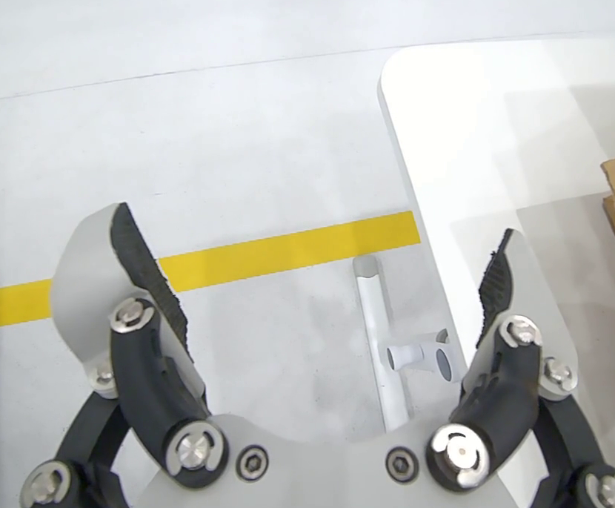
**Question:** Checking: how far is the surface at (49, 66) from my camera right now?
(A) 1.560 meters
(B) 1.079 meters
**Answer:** B

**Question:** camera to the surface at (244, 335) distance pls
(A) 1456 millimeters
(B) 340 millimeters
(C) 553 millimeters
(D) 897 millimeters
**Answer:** D

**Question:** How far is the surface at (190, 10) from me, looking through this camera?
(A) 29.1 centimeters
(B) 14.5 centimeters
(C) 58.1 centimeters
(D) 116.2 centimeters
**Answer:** D

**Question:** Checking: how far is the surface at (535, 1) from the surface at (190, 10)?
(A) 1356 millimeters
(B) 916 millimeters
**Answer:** A

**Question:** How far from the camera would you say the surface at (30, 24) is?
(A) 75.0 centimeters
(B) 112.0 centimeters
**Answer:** B

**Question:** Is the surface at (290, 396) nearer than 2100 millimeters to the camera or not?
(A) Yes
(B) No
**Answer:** A

